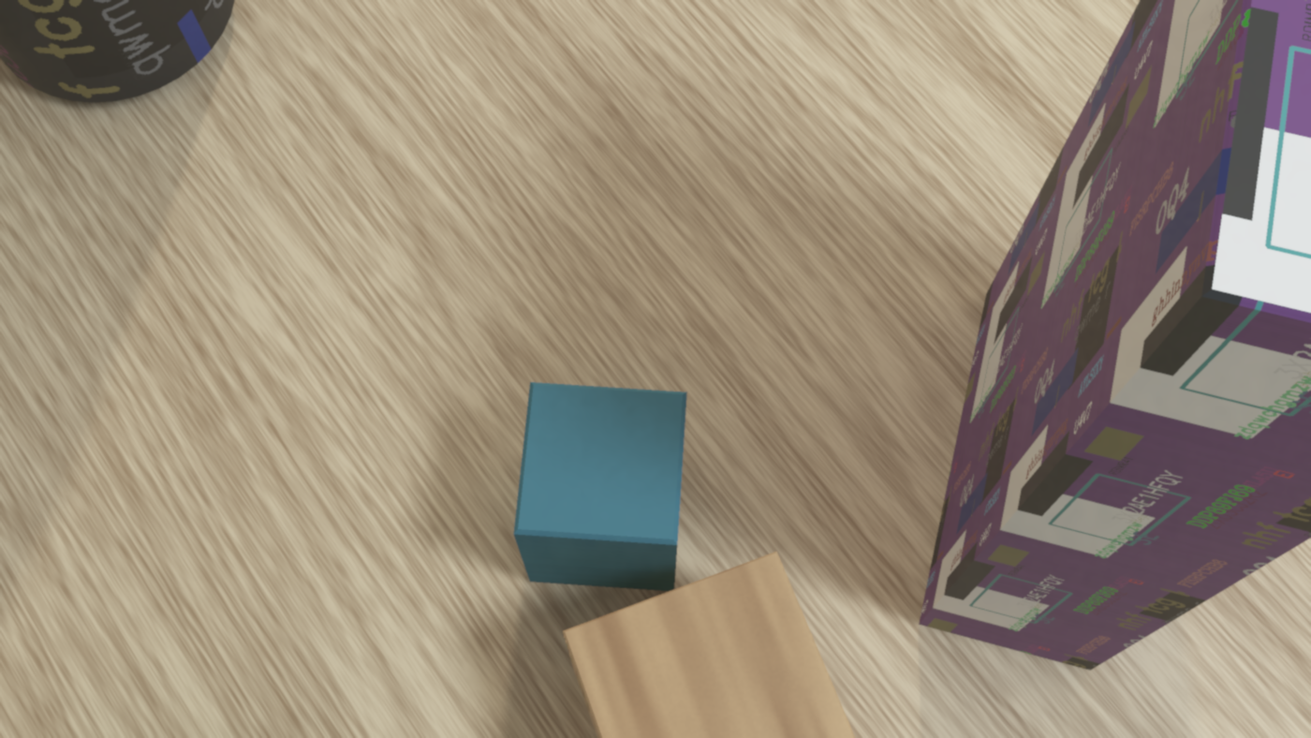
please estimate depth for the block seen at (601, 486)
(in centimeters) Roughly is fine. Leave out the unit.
29
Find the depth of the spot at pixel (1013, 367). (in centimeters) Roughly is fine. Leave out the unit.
28
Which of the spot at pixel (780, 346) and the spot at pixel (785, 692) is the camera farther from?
spot at pixel (780, 346)
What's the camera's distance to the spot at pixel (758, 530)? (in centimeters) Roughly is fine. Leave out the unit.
33
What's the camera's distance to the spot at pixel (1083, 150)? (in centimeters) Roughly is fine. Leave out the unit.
26
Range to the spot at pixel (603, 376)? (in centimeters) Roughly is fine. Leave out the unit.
35
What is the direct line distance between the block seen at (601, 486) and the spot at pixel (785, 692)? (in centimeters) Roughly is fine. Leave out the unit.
6
